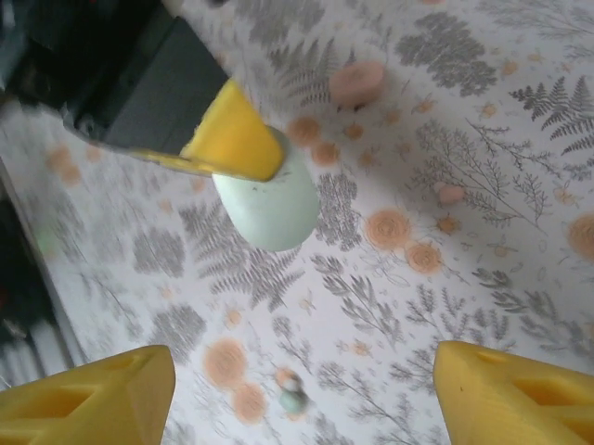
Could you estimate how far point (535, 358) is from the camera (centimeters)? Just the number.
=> 27.8
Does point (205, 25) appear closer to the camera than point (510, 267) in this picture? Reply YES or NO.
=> NO.
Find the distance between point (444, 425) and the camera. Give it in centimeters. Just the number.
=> 27.5
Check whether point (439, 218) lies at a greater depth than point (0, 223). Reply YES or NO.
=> NO.
